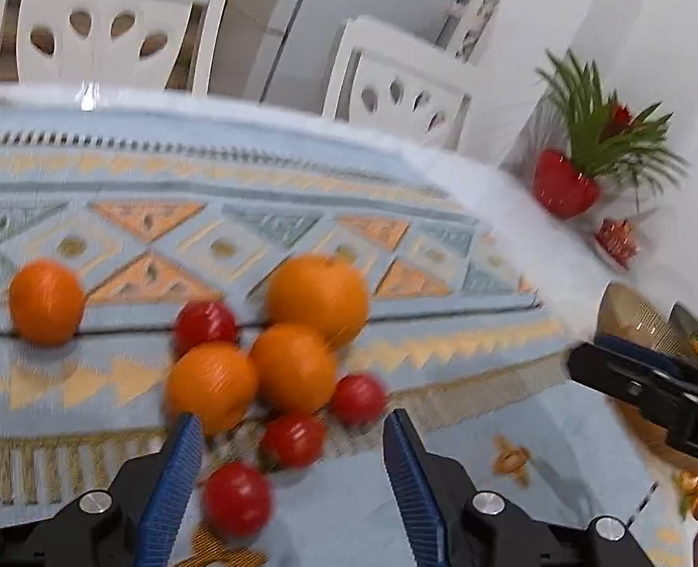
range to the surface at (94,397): 17 cm.
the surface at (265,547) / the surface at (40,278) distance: 16 cm.
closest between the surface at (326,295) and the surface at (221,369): The surface at (221,369).
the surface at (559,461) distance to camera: 28 cm.
